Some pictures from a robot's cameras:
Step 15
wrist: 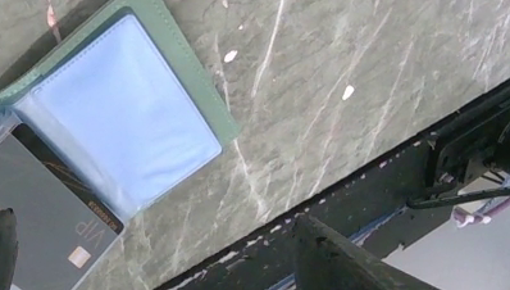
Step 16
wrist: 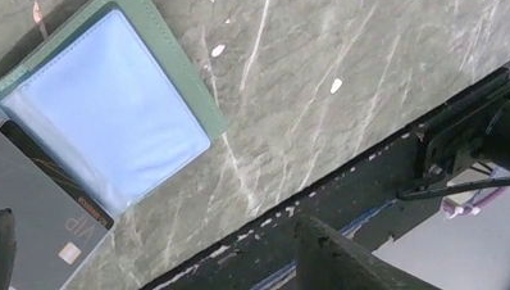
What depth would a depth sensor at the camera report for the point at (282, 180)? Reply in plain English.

Approximately 378 millimetres.

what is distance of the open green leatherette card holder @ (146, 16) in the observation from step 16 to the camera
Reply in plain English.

I'd estimate 231 millimetres.

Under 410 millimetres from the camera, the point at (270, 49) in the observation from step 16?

Yes.

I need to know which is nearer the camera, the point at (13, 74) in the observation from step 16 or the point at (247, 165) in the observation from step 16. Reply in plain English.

The point at (13, 74) in the observation from step 16 is closer.

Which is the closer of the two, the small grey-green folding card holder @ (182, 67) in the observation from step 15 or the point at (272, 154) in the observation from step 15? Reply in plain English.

The small grey-green folding card holder @ (182, 67) in the observation from step 15 is nearer the lens.

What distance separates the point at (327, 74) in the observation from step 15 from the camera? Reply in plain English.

About 344 millimetres.

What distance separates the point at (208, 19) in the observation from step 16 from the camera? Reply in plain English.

Close to 273 millimetres.

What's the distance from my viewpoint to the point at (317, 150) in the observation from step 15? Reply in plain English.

Maybe 376 millimetres.

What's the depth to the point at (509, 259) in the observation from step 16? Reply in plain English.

Roughly 819 millimetres from the viewpoint.

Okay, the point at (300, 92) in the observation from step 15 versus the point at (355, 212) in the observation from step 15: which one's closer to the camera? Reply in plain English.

The point at (300, 92) in the observation from step 15.

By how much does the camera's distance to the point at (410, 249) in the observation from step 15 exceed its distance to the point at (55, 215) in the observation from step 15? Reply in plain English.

Looks like 303 millimetres.

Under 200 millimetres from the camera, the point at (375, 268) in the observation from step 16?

Yes.

